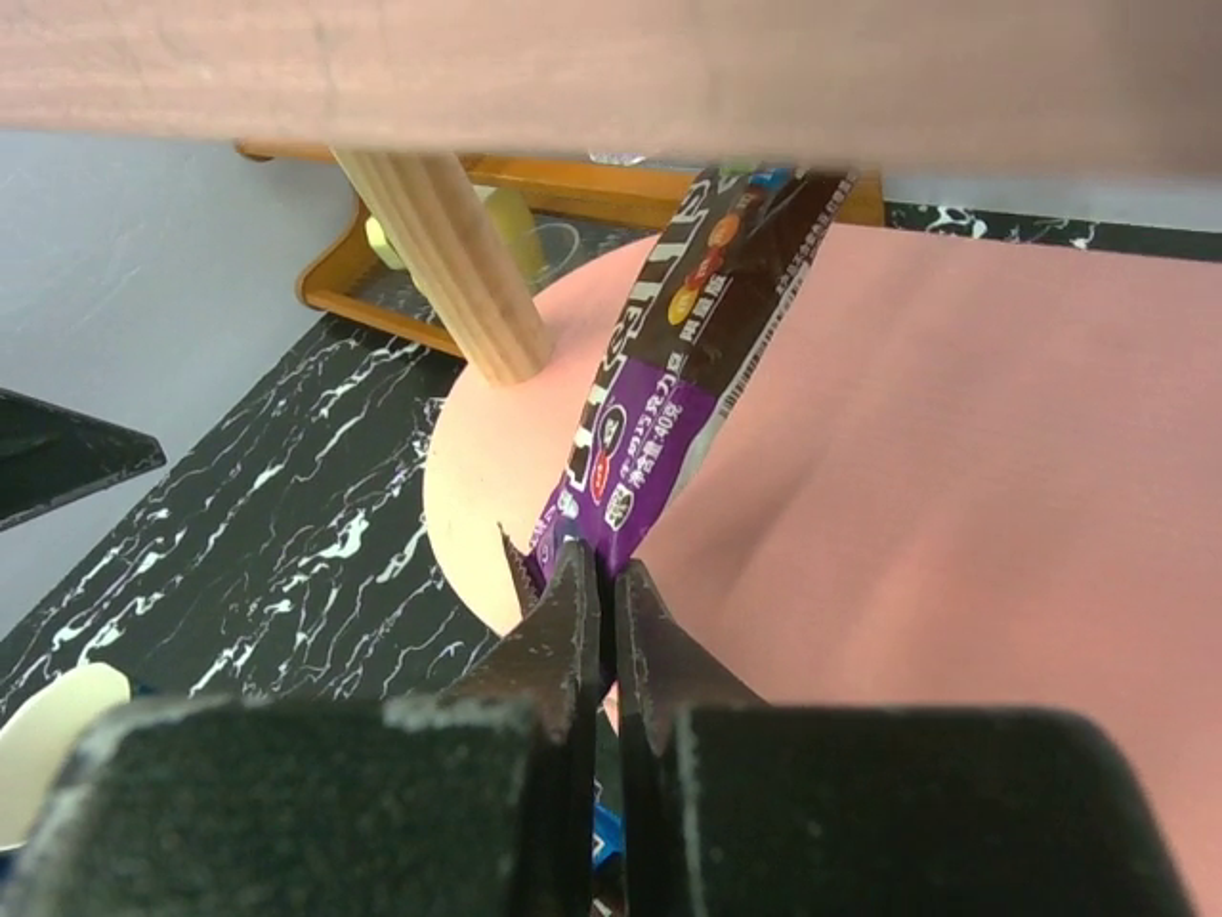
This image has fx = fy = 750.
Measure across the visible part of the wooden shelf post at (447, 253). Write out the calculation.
Actual size ≈ 2.9 cm
Edge pixels: (413, 275), (492, 225)
Apparent size = √((492 − 413)² + (275 − 225)²) = 93 px
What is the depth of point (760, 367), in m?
0.221
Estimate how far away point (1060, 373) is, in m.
0.191
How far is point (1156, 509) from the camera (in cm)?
16.3
